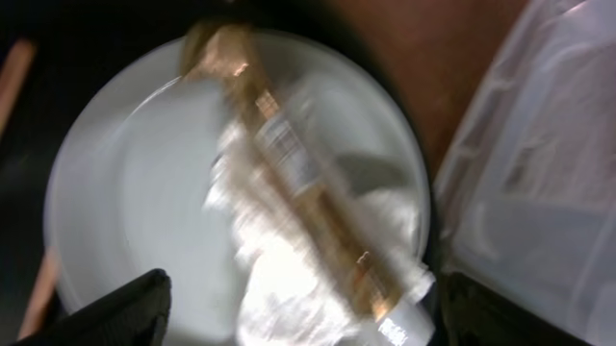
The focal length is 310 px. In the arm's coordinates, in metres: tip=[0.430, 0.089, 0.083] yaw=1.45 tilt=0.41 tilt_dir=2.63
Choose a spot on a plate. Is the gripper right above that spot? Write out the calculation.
Plate: at (129, 224)
Going straight down, the gripper lands at: (288, 243)
Offset right in the image ~ -0.083 m
Offset up in the image ~ 0.002 m
Image right, in the arm's axes = (cos(yaw), sin(yaw)) = (cos(1.45), sin(1.45)) = (0.121, 0.993)
Image up, in the arm's axes = (-sin(yaw), cos(yaw)) = (-0.993, 0.121)
Move = offset right * image right + offset up * image up = -0.083 * (0.121, 0.993) + 0.002 * (-0.993, 0.121) = (-0.012, -0.082) m
Goal = tip + move = (0.430, 0.089) + (-0.012, -0.082) = (0.418, 0.007) m
Length of the move = sqrt((-0.012)**2 + (-0.082)**2) = 0.083 m
Lined up (within 0.02 m)? 0.083 >= 0.02, so no
